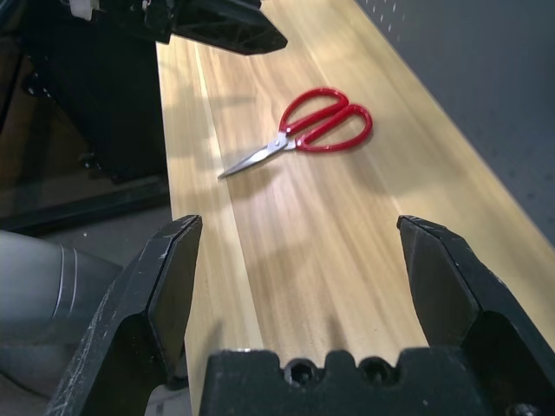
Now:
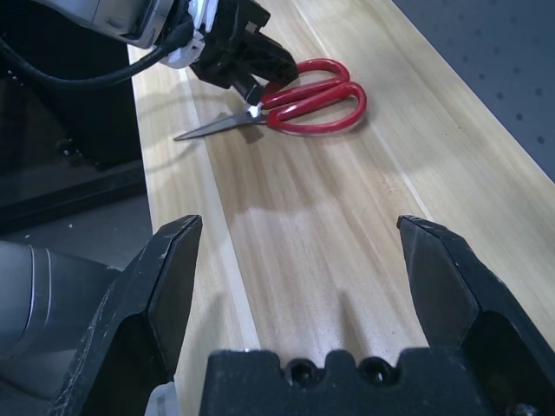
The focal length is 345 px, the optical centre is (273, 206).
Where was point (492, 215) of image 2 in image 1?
[467, 235]
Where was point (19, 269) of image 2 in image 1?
[55, 262]
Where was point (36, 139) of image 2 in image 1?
[59, 152]
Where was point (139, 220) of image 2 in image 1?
[149, 233]
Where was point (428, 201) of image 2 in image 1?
hidden
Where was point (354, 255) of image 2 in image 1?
[345, 263]
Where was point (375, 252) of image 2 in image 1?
[364, 262]
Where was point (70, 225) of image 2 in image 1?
[85, 234]
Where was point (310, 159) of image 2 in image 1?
[312, 181]
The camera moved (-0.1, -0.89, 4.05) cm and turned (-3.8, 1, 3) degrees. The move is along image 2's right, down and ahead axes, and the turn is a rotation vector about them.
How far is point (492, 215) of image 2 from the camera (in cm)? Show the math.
Same point in image 1: (467, 235)
Lens distortion: small
With the camera's turn undone = (467, 235) rotated by (3.8, -1, -3) degrees = (459, 202)
Disparity in x = 459 - 492 = -33 px
Pixels from centre = 459 - 273 = 186 px
Depth = (focal length * move right - pixels from centre * move ahead) / disparity = (345 * (-0.1) - 186 * 4.05) / (-33) = (-34.5 - 753.3) / (-33) = -787.8 / (-33) = 23.9 cm
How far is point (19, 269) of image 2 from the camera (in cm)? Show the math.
Same point in image 1: (55, 262)
Lens distortion: small
With the camera's turn undone = (55, 262) rotated by (3.8, -1, -3) degrees = (51, 251)
Disparity in x = 51 - 19 = 32 px
Pixels from centre = 51 - 273 = -222 px
Depth = (focal length * move right - pixels from centre * move ahead) / disparity = (345 * (-0.1) - (-222) * 4.05) / 32 = (-34.5 - (-899.1)) / 32 = 864.6 / 32 = 27.0 cm
